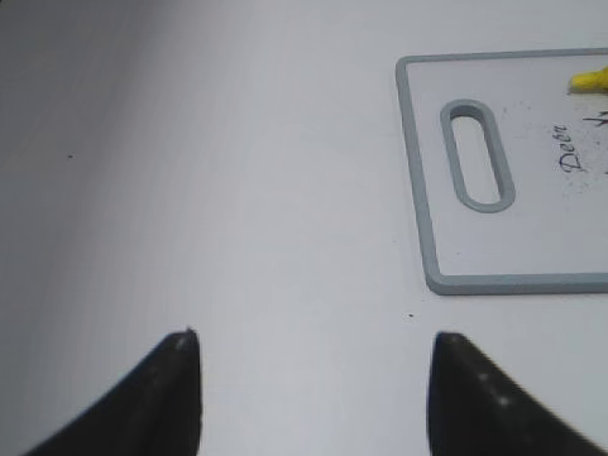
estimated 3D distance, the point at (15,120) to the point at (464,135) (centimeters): 35.5
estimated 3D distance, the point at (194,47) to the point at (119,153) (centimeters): 13.8
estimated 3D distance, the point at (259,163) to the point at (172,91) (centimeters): 11.5
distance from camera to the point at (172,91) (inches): 20.3
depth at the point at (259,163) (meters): 0.460
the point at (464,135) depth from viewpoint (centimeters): 46.6
